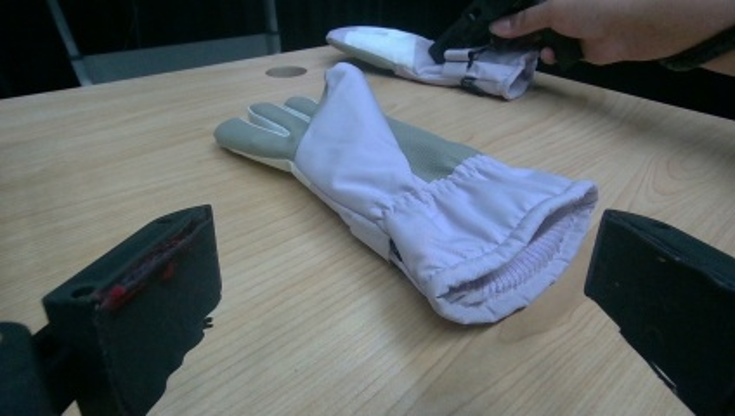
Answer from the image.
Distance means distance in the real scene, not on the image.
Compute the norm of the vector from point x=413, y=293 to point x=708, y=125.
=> About 348 millimeters.
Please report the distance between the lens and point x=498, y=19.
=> It's about 364 millimeters away.
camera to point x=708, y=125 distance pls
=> It's roughly 336 millimeters from the lens.
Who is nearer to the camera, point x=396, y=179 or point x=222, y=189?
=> I'd say point x=396, y=179.
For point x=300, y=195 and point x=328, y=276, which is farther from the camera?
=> That's point x=300, y=195.
